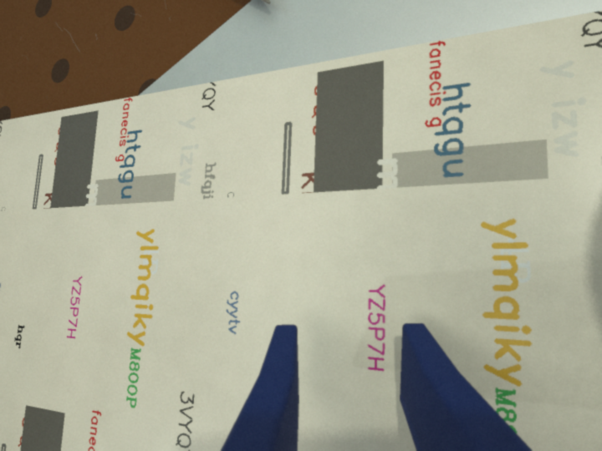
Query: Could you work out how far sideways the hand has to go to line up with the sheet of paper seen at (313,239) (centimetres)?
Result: left: 0.9 centimetres
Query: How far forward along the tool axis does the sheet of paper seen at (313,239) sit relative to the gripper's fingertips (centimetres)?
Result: approx. 3.3 centimetres
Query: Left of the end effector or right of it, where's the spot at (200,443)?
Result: left
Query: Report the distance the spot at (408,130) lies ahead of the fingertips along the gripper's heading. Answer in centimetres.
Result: approx. 3.5 centimetres
